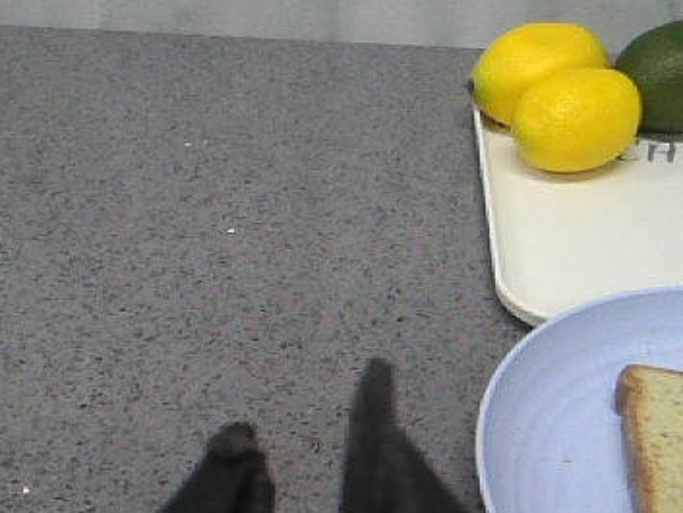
Estimate the real-world distance between the spot at pixel <318, 95> and the spot at pixel <546, 343>. I need it in centimeters. Format: JSON
=> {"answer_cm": 31.5}
If you measured straight from the spot at pixel <355, 486> to the spot at pixel <349, 140> with a ruler, what would you get in centimeters? Format: JSON
=> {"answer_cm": 49.4}
How far back from the lens is the spot at pixel <349, 140> in centimeters? Format: JSON
=> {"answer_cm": 59.1}
Need depth of the spot at pixel <531, 432> from the camera. I need it in centimeters. Format: JSON
=> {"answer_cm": 36.3}
Work out how far the spot at pixel <111, 177> is from the spot at pixel <279, 448>. I need it in centimeters. Format: JSON
=> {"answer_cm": 23.9}
Can you tell me which is farther away, the spot at pixel <546, 343> or the spot at pixel <355, 486>? Format: JSON
=> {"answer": "spot at pixel <546, 343>"}
Determine whether the spot at pixel <111, 177> or the spot at pixel <279, 448> is closer to the camera. Format: JSON
=> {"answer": "spot at pixel <279, 448>"}
